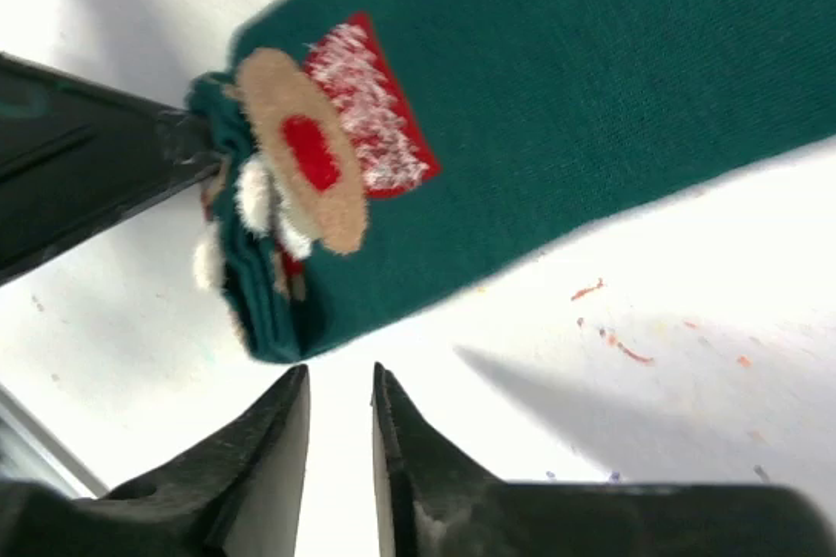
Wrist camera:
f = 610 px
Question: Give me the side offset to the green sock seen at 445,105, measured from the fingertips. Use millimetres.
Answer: Relative to the jaws, the side-to-side position of the green sock seen at 445,105 is 24mm right.

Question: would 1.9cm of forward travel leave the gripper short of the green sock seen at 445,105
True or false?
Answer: True.

